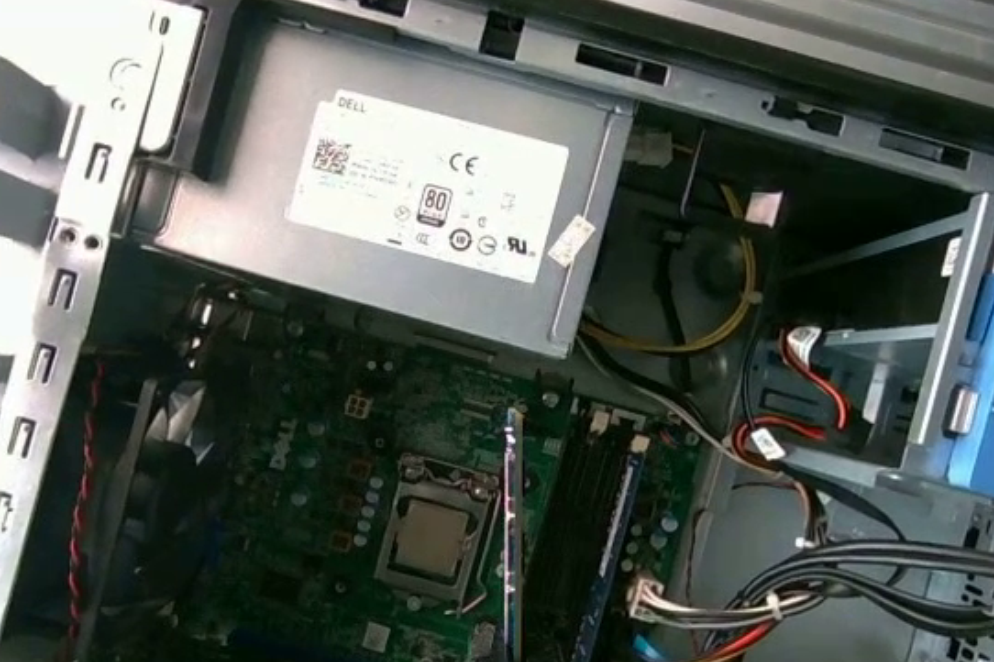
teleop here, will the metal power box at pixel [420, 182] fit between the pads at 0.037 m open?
No
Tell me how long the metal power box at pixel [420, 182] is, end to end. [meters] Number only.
0.118
